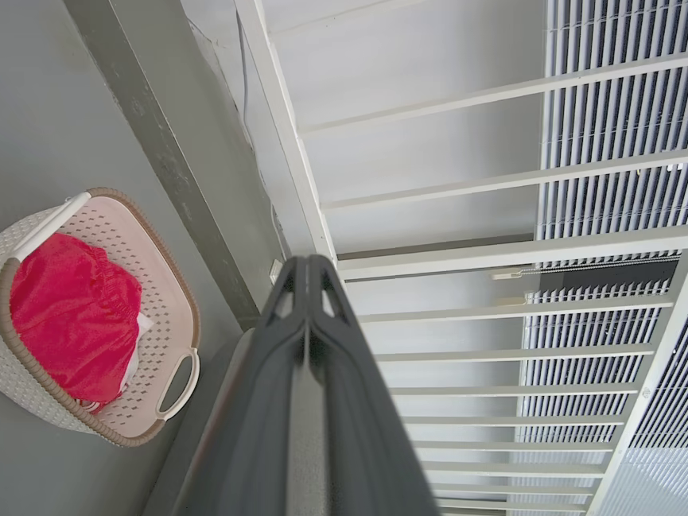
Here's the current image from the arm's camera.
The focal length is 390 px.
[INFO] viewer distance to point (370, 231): 47.4 inches.
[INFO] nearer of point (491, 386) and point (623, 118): Point (623, 118).
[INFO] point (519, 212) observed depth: 43.5 inches.
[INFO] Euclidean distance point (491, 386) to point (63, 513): 47.7 inches.
